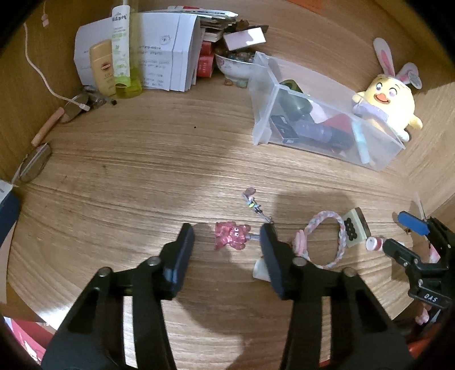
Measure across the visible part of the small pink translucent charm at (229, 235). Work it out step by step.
Actual size: about 2.6 cm
Edges: (215, 235), (248, 235)
Size in pixels = 248 - 215 = 33 px
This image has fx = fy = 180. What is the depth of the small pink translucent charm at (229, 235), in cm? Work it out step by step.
Distance = focal length * actual size / size in pixels = 180 * 2.6 / 33 = 14.2 cm
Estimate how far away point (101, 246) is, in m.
0.105
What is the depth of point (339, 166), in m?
0.210
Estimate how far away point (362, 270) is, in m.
0.124
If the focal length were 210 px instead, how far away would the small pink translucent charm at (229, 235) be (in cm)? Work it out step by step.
Distance = focal length * actual size / size in pixels = 210 * 2.6 / 33 = 16.5 cm
